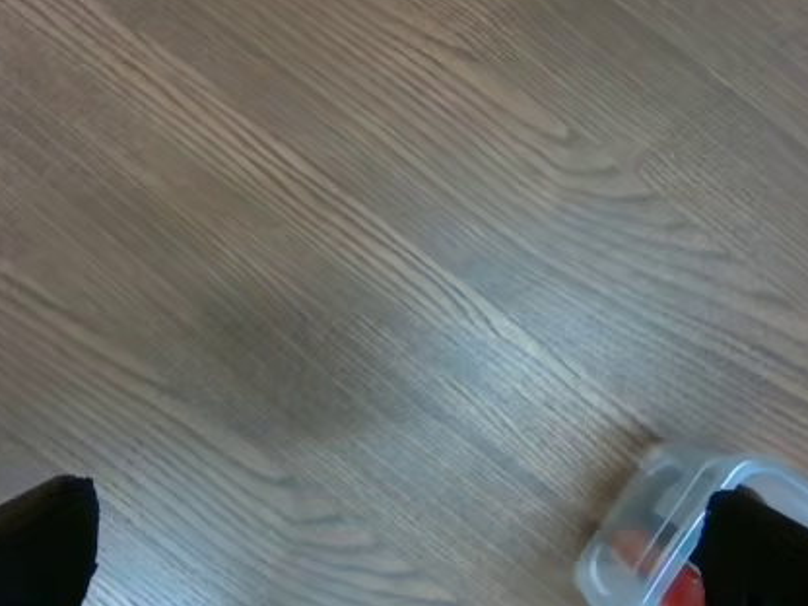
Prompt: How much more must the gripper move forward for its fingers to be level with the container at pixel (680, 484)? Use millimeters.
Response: Roughly 240 mm

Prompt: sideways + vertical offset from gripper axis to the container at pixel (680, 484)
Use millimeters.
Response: Right 183 mm / down 219 mm

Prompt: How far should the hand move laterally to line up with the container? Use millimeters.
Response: Right 183 mm

